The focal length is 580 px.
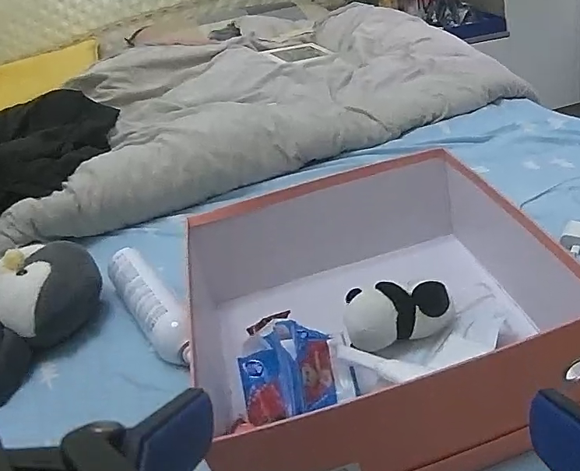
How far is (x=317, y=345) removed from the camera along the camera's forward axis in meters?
0.478

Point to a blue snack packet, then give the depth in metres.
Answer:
(286, 374), 0.448 metres

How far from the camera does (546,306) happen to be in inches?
18.86

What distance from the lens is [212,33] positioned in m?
1.676

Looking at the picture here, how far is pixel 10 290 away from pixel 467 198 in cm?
53.6

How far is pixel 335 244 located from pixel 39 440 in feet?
1.323

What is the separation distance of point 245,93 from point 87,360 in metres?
0.653

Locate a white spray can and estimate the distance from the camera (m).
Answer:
(145, 292), 0.647 m

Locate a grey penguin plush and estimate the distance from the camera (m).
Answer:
(29,307), 0.625 m

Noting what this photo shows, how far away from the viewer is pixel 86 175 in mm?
886

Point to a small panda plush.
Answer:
(398, 311)

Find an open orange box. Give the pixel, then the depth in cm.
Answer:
(402,440), 36.9 cm

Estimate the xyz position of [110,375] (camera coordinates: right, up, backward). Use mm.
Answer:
(-204, -153, -613)

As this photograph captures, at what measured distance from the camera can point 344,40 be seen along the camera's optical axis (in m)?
1.362

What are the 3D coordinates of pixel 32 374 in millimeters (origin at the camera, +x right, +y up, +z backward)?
(-315, -162, -635)

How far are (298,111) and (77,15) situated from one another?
1.378 m

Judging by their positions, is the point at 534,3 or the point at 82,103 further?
the point at 534,3

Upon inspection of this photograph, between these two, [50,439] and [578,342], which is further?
[50,439]

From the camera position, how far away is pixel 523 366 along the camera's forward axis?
14.20 inches

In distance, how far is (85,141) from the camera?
1052 millimetres

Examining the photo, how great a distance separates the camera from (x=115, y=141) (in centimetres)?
107.2

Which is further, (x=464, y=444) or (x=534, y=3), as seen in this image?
(x=534, y=3)
